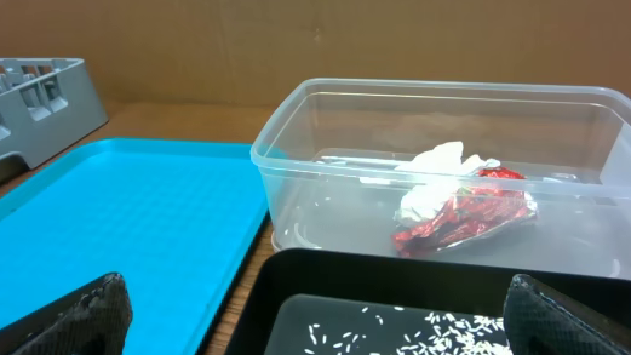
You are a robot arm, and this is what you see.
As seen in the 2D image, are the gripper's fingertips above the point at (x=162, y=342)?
yes
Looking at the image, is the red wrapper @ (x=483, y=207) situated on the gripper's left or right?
right
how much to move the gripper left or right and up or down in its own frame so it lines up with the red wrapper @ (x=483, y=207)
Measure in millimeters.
right: 115 / down: 77
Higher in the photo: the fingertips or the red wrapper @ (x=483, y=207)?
the red wrapper @ (x=483, y=207)
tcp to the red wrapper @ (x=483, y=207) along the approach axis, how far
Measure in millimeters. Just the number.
159
